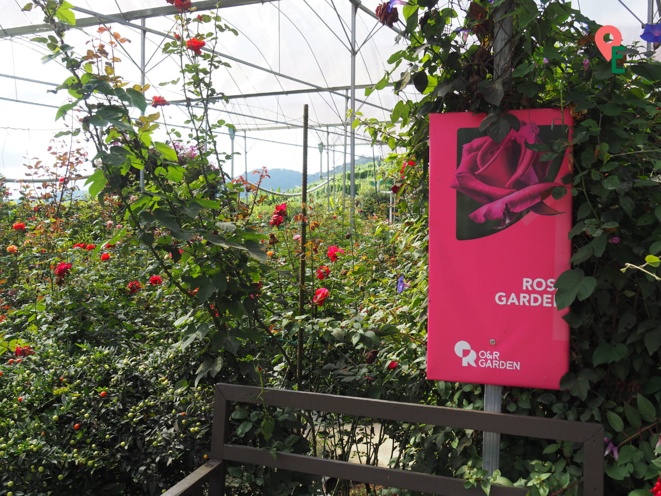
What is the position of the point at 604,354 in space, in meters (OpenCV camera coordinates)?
(0.75, 0.29, 1.27)

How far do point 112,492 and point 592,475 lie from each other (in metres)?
1.58

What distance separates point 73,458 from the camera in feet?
5.11

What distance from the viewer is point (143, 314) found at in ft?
8.20

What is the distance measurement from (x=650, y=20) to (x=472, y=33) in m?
4.33

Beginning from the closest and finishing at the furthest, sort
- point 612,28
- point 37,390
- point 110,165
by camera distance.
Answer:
point 612,28 → point 110,165 → point 37,390

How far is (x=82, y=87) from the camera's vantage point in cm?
149

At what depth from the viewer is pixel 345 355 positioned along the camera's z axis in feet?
5.98

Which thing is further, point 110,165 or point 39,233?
point 39,233

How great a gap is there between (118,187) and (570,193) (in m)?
1.42

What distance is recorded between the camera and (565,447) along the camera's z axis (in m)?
1.30

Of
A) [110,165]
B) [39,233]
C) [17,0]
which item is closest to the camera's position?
[110,165]

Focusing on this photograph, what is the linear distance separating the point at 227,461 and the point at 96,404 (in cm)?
55

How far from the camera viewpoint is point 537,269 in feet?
4.27

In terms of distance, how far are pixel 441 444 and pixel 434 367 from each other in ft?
0.95

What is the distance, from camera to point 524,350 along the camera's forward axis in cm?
130

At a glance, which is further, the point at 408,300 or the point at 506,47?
the point at 408,300

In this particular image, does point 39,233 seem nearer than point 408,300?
No

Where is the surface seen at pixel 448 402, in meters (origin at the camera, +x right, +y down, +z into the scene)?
(0.41, 0.54, 1.60)

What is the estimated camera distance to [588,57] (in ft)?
4.31

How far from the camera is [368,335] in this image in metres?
1.57

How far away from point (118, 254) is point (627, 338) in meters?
2.90

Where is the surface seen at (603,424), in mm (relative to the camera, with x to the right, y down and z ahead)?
(778, 502, 1311)
